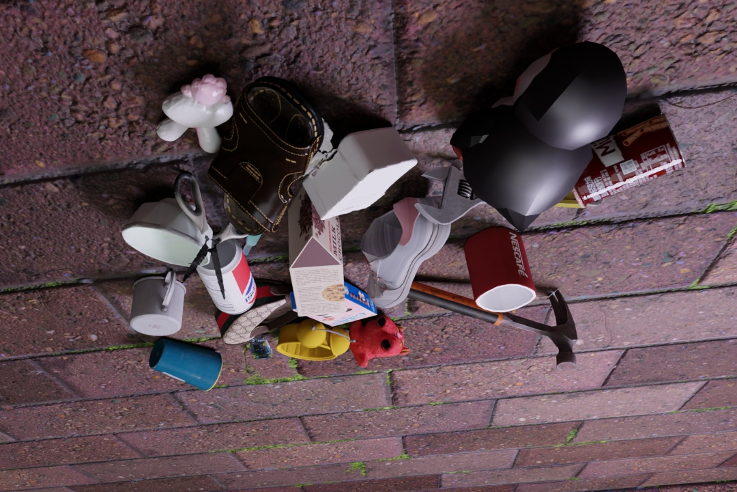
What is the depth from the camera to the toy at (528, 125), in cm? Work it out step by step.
Edge pixels: (472, 194), (622, 66)
Actual span across the view ≈ 20.3 cm
Span in the image = sqrt((622 - 472)^2 + (194 - 66)^2) = 197 px
Focal length ≈ 630 px
Depth = focal length * actual span / span in the image = 630 * 20.3 / 197 = 64.9 cm
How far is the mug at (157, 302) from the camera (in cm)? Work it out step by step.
Edge pixels: (170, 269), (170, 335)
Actual span across the view ≈ 10.3 cm
Span in the image = 335 - 269 = 66 px
Depth = focal length * actual span / span in the image = 630 * 10.3 / 66 = 98.3 cm
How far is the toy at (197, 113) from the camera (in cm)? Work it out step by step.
Edge pixels: (223, 78), (204, 150)
Actual span across the view ≈ 8.0 cm
Span in the image = sqrt((223 - 204)^2 + (150 - 78)^2) = 74 px
Depth = focal length * actual span / span in the image = 630 * 8.0 / 74 = 68.1 cm
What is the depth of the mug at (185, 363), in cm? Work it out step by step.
Edge pixels: (153, 346), (220, 373)
Actual span across the view ≈ 13.8 cm
Span in the image = sqrt((220 - 153)^2 + (373 - 346)^2) = 72 px
Depth = focal length * actual span / span in the image = 630 * 13.8 / 72 = 120.8 cm
